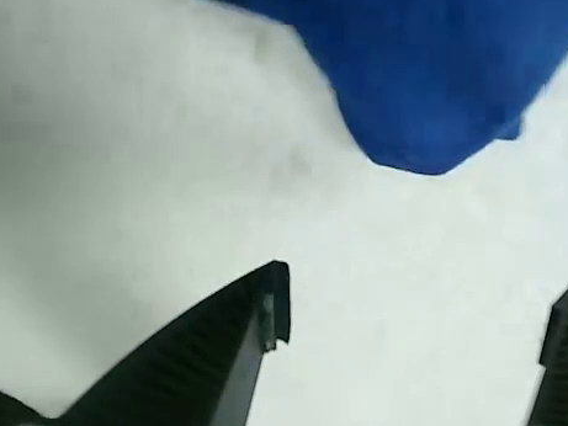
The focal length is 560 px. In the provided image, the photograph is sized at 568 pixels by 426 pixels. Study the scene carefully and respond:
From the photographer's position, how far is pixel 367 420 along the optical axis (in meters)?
0.260

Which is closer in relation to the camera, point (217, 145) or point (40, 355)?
point (217, 145)

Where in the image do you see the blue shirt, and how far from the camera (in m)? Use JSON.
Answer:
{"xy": [407, 17], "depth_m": 0.150}

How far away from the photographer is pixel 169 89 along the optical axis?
0.173 m

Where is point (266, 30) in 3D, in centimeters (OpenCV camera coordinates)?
(-0.5, -5.2, 15.8)

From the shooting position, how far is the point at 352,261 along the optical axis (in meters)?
0.204

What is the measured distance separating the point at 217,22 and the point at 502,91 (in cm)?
8.4

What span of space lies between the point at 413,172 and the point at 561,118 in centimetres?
4.6

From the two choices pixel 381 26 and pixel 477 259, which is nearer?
pixel 381 26

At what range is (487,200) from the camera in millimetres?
181

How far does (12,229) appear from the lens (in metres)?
0.216

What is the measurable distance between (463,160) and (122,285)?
0.458 feet

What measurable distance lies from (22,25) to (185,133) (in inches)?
2.22

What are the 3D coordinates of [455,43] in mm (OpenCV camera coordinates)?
(47, -47, 153)

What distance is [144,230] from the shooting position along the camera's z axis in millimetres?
208

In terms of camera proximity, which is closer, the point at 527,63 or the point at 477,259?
the point at 527,63

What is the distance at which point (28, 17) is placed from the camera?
0.544 feet

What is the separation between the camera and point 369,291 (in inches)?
8.34
